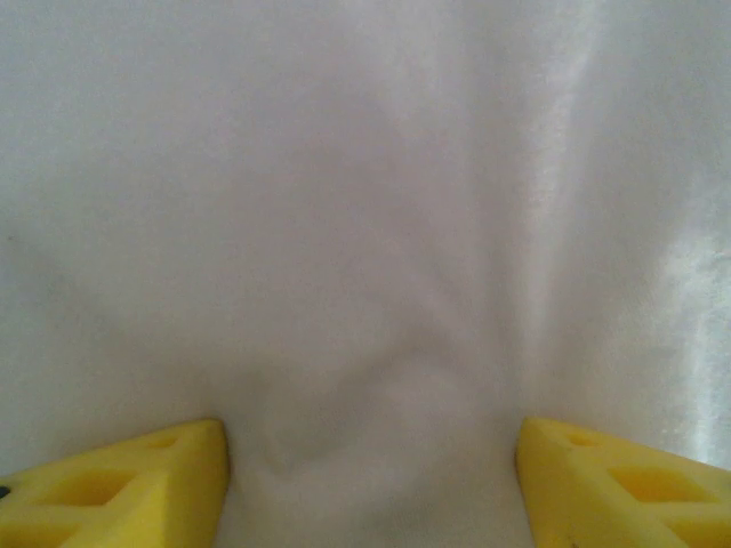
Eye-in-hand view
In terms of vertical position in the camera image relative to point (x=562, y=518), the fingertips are further up.
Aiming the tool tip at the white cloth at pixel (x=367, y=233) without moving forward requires 0.1 cm to the left and 3.6 cm up.
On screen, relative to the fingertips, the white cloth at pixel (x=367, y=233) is higher.
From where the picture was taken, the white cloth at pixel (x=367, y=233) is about 10.1 cm away.
